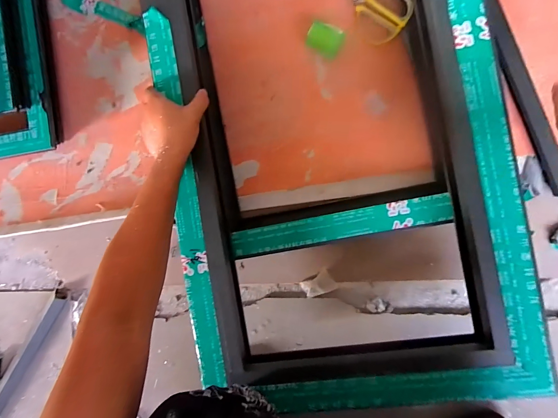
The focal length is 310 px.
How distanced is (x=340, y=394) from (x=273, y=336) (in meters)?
0.17

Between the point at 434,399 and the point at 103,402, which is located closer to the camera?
the point at 103,402

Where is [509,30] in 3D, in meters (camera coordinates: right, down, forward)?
(0.372, -0.291, 0.530)

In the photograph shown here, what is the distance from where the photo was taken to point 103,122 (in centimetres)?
63.3

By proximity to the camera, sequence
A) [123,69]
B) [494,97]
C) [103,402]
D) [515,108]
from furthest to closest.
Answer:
1. [123,69]
2. [515,108]
3. [494,97]
4. [103,402]

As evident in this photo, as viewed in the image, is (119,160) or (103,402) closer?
(103,402)

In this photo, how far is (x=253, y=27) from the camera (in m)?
0.58

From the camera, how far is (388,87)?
554 millimetres

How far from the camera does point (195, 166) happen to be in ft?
1.55

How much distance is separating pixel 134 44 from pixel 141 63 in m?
0.04

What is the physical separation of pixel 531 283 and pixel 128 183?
0.68 m

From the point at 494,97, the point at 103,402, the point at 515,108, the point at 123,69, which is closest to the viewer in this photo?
the point at 103,402

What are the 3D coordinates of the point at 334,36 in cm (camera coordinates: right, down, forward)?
(9.0, -28.7, 52.5)

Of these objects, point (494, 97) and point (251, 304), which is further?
point (251, 304)

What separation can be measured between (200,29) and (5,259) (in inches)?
25.79

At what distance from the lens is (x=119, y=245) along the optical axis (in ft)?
1.14

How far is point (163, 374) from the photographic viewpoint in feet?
2.03

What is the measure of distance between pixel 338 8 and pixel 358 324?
584mm

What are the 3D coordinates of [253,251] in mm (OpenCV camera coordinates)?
(-44, 73, 535)

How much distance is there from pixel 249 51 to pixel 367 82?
0.728 ft

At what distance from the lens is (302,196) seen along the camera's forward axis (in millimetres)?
578

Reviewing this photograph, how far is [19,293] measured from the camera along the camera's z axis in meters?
0.66

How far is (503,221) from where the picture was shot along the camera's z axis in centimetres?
43.0
